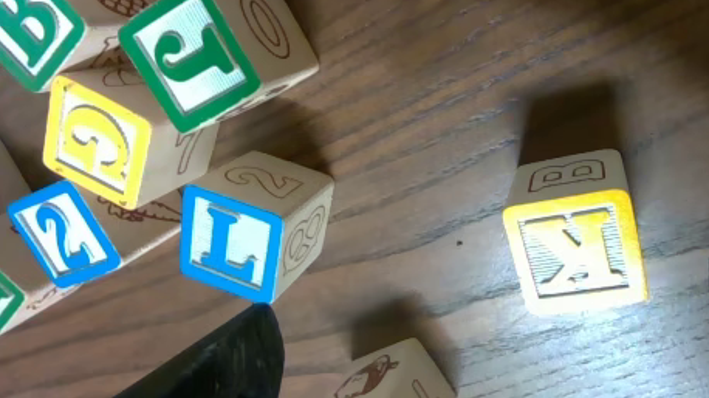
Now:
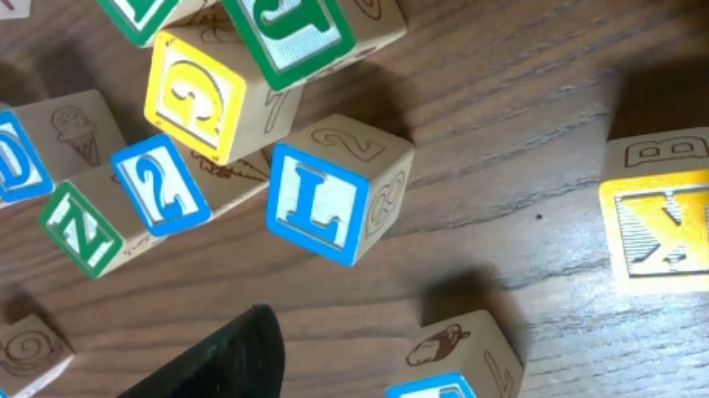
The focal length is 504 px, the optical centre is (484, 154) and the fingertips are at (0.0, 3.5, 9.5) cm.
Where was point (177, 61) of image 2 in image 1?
[77, 105]
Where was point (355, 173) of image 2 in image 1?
[268, 211]
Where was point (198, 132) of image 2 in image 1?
[103, 177]
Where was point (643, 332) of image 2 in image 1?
[566, 348]
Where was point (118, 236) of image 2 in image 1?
[19, 290]
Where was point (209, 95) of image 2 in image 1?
[113, 139]
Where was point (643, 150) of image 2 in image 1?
[547, 175]
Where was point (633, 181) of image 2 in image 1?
[535, 206]
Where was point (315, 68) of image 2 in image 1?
[222, 109]
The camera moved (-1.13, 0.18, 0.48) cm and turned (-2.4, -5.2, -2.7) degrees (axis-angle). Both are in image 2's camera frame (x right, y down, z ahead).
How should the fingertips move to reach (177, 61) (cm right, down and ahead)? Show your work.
Same point in image 1: (77, 105)
Lens distortion: small
Corrected for the turn = (77, 105) rotated by (2.4, 5.2, 2.7) degrees = (149, 70)
Disparity in x = 149 - 177 = -28 px
Pixels from centre = 149 - 484 = -335 px
Depth = (focal length * move right - pixels from centre * move ahead) / disparity = (504 * (-1.13) - (-335) * 0.48) / (-28) = (-569.52 - (-160.8)) / (-28) = -408.72 / (-28) = 14.6 cm
Right of the camera = (x - centre x) * depth / focal length = (177 - 484) * 14.6 / 504 = -8.9 cm
Down from the camera = (y - centre y) * depth / focal length = (61 - 154) * 14.6 / 504 = -2.7 cm
From the fingertips = (right, down, depth) - fingertips = (-8.9, -2.7, 14.6) - (0.0, 3.5, 9.5) = (-8.9, -6.2, 5.1) cm
If I closed now, would that point be between the fingertips? no
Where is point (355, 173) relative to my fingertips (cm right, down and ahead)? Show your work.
Same point in image 1: (268, 211)
Lens distortion: small
Corrected for the turn = (268, 211) rotated by (2.4, 5.2, 2.7) degrees = (319, 179)
Disparity in x = 319 - 355 = -36 px
Pixels from centre = 319 - 484 = -165 px
Depth = (focal length * move right - pixels from centre * move ahead) / disparity = (504 * (-1.13) - (-165) * 0.48) / (-36) = (-569.52 - (-79.2)) / (-36) = -490.32 / (-36) = 13.6 cm
Right of the camera = (x - centre x) * depth / focal length = (355 - 484) * 13.6 / 504 = -3.5 cm
Down from the camera = (y - centre y) * depth / focal length = (173 - 154) * 13.6 / 504 = 0.5 cm
From the fingertips = (right, down, depth) - fingertips = (-3.5, 0.5, 13.6) - (0.0, 3.5, 9.5) = (-3.5, -3.0, 4.1) cm
If I closed now, would that point be between the fingertips? no
